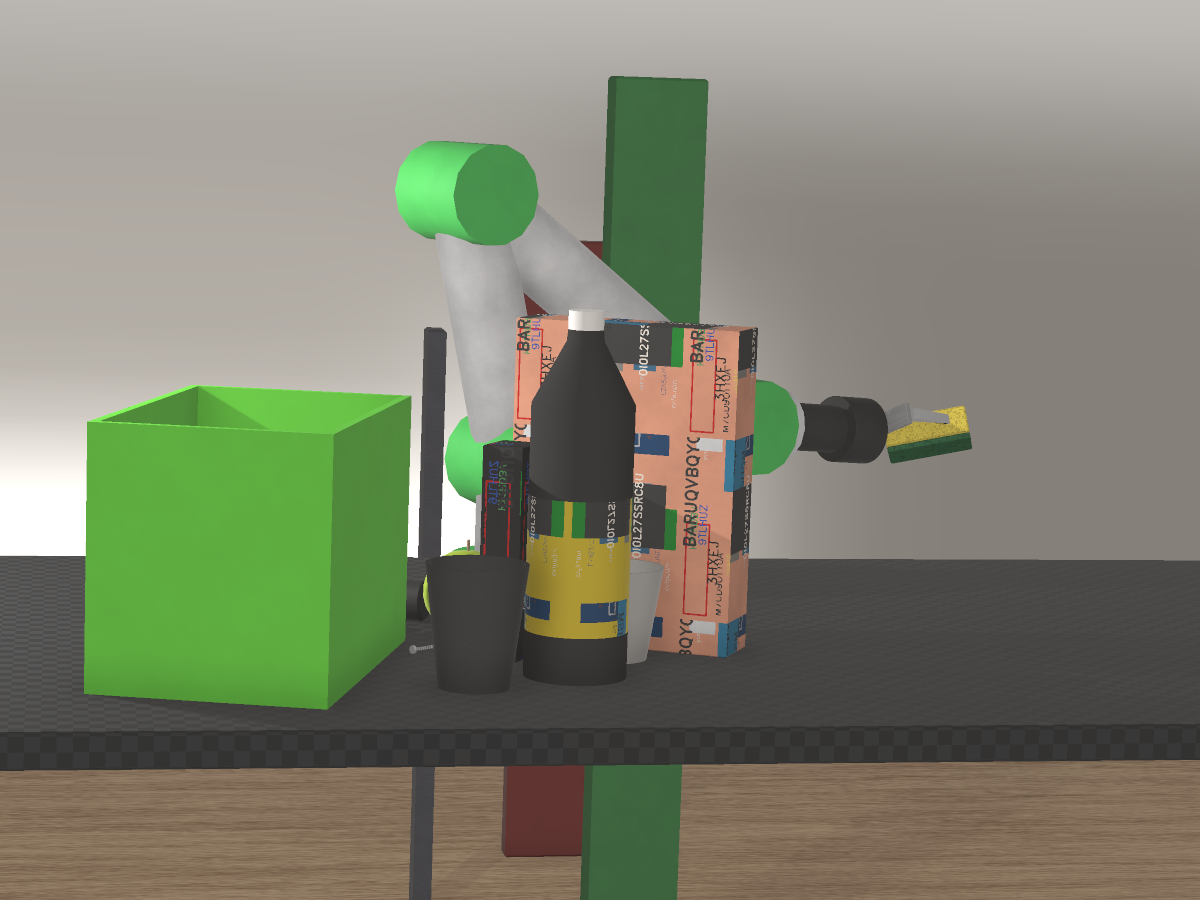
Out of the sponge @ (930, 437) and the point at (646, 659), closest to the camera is the point at (646, 659).
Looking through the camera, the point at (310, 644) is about 2.3m away.
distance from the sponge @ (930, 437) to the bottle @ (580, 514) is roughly 0.8m
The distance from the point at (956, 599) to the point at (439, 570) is 0.7m.
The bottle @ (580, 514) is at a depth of 2.4m.
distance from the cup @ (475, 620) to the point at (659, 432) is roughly 0.3m
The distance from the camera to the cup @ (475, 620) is 2.4m.
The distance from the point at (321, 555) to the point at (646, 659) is 0.4m.
